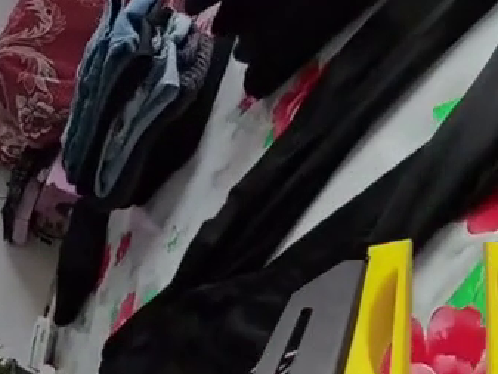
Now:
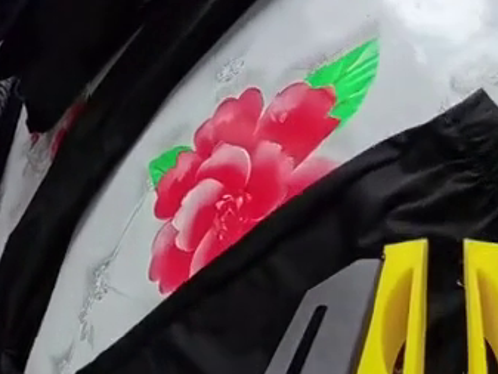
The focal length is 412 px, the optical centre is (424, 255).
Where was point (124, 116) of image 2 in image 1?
[392, 67]
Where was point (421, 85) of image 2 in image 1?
out of view
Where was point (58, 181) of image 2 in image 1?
[299, 131]
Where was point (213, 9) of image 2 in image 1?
out of view
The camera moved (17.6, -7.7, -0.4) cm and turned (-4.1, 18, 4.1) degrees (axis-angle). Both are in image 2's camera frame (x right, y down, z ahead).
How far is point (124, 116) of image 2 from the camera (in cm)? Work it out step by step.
Same point in image 1: (392, 67)
Lens distortion: too large to triangulate
Depth ≈ 41.8 cm
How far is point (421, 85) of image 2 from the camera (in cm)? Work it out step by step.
Same point in image 1: out of view, so can't triangulate
Depth ≈ 30.9 cm
